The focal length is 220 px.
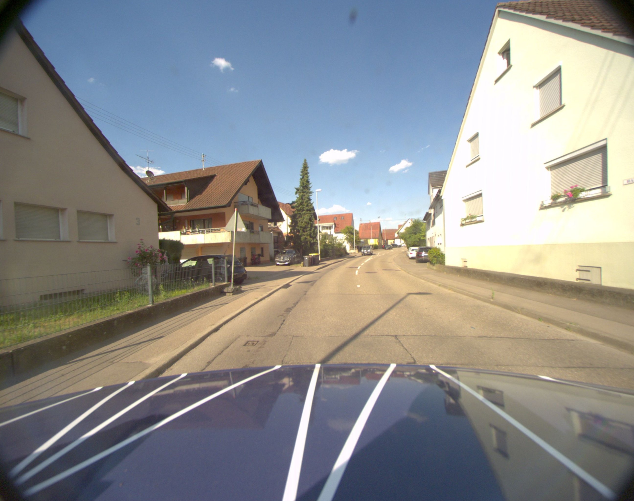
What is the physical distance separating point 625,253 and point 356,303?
6.73m

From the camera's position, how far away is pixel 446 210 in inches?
481

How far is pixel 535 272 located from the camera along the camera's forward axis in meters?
6.85

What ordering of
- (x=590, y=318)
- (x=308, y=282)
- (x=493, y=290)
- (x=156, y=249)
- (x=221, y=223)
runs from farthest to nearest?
(x=221, y=223), (x=308, y=282), (x=156, y=249), (x=493, y=290), (x=590, y=318)

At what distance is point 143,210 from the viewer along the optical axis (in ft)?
29.4

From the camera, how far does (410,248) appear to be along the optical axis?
147ft

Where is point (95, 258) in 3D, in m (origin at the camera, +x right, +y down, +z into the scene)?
(-7.36, 0.18, 7.34)

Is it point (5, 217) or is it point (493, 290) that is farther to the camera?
point (493, 290)

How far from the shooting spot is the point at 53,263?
21.0 ft

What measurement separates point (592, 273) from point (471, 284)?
14.3ft

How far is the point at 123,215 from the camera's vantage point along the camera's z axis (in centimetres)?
824

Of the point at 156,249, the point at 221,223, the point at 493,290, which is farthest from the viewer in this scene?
the point at 221,223

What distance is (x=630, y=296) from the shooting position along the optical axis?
4697mm

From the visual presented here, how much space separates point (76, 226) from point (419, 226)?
46655 mm

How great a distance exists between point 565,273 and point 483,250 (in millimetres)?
3349

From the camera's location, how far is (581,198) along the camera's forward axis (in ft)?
18.7

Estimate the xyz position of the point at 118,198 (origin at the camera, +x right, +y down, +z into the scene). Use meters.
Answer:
(-7.25, -1.96, 8.06)

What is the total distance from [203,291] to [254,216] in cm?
1615

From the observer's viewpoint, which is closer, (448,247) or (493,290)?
(493,290)

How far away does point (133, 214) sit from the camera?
8584 millimetres

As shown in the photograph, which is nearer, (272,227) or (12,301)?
(12,301)

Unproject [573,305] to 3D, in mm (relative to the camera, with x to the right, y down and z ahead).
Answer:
(6395, 1306, 5575)

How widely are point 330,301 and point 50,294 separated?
8.63m
